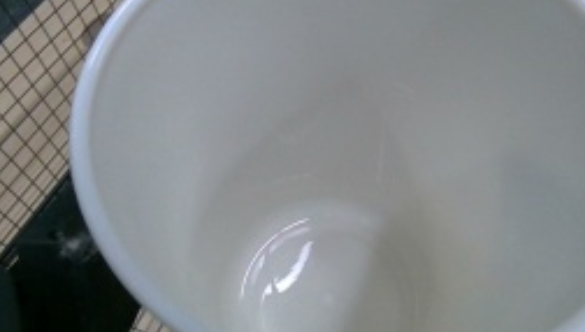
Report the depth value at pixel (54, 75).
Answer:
0.406 m
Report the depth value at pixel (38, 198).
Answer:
0.341 m
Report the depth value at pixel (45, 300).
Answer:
0.070 m
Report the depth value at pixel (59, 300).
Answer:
0.069 m
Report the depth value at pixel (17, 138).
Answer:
0.372 m
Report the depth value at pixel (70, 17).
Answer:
0.446 m
